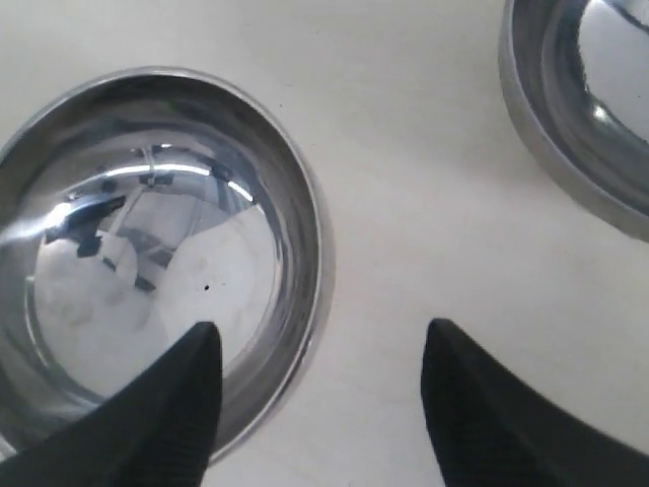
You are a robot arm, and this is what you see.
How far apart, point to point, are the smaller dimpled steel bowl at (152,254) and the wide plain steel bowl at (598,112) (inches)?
8.0 inches
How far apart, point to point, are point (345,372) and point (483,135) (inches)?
4.5 inches
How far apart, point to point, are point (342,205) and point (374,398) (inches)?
3.2 inches
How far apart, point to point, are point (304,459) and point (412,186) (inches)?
4.7 inches
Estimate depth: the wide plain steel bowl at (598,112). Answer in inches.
8.1 inches
